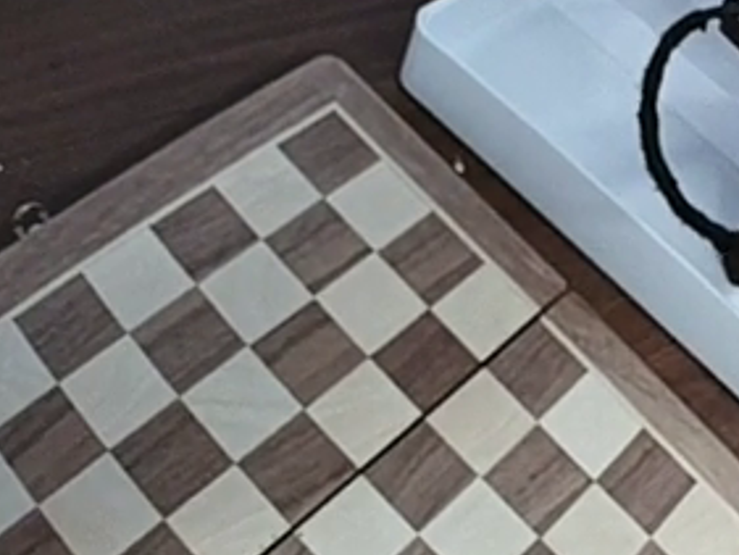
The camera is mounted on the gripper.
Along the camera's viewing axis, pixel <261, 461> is 11.5 inches out.
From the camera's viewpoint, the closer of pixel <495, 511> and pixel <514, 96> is pixel <495, 511>.
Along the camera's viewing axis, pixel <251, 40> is 15.8 inches out.
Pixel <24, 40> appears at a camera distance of 15.0 inches.
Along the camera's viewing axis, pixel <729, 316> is 13.1 inches out.
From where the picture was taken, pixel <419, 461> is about 11.8 inches away.
